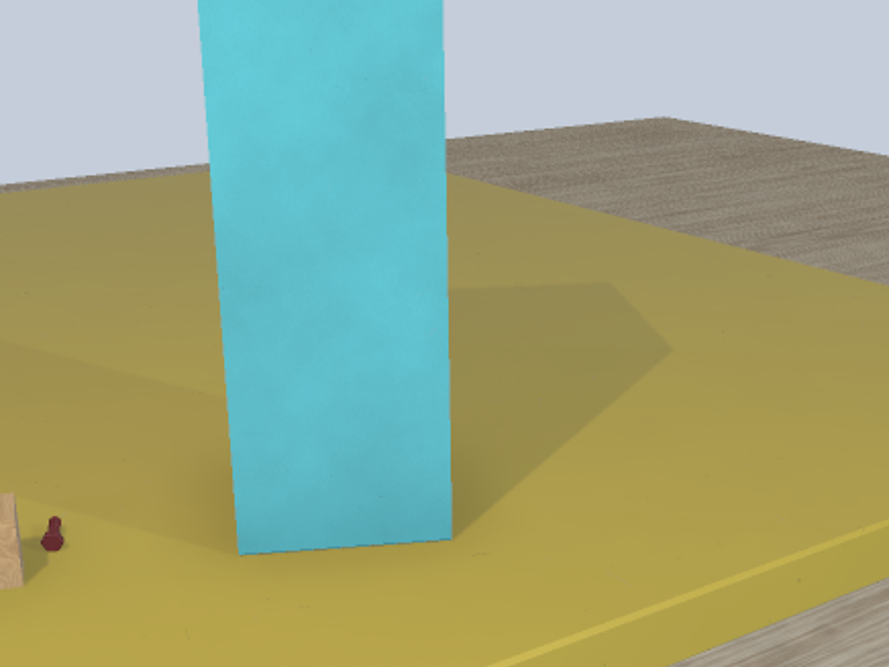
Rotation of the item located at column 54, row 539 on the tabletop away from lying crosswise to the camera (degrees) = 79
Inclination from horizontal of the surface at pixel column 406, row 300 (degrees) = 90
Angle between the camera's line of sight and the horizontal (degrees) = 16
